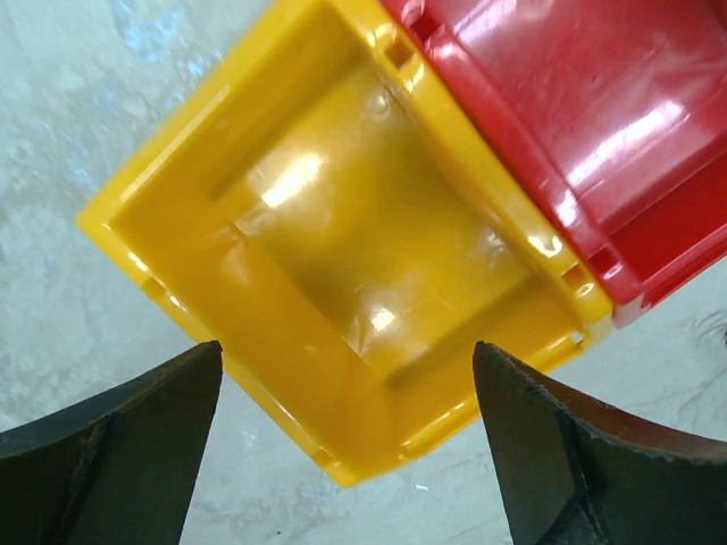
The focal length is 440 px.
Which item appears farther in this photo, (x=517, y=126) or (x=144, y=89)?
(x=144, y=89)

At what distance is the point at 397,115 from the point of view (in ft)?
0.664

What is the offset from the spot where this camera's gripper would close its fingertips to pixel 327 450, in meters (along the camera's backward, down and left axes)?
(-0.021, 0.042, 0.008)

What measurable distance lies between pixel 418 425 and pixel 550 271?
0.103 meters

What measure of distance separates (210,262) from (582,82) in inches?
7.03

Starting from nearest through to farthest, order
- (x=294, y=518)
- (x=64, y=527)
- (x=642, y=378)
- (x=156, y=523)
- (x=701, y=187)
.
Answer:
(x=64, y=527)
(x=156, y=523)
(x=701, y=187)
(x=642, y=378)
(x=294, y=518)

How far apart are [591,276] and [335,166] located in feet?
0.406

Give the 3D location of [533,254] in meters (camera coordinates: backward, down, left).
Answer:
(-0.142, -0.007, -0.052)

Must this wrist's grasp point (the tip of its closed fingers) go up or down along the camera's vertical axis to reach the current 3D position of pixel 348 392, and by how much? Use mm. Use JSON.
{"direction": "down", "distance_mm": 30}

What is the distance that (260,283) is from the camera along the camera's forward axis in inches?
8.03

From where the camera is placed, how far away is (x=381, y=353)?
0.239 metres

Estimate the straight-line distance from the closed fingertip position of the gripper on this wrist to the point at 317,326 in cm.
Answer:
7.8

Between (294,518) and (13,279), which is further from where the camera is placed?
(294,518)

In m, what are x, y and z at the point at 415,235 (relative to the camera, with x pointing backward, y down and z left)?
(-0.219, -0.020, -0.022)

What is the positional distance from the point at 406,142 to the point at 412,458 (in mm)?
147

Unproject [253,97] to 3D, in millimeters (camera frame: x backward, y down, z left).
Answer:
(-144, -59, 38)

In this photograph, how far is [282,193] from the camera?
217mm

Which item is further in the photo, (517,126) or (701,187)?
(701,187)

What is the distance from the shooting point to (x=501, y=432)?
4.61 inches

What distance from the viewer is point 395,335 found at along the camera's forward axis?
0.236 metres

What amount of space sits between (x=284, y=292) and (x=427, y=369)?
0.280ft

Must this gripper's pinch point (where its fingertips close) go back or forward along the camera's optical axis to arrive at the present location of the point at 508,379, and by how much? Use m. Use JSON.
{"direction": "back", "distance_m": 0.036}

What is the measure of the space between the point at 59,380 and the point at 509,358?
26.8cm

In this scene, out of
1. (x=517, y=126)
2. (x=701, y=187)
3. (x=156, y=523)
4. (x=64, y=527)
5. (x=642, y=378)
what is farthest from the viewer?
(x=642, y=378)

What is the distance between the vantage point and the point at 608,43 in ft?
0.619

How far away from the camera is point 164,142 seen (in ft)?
0.454

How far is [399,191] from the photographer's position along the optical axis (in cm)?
21.3
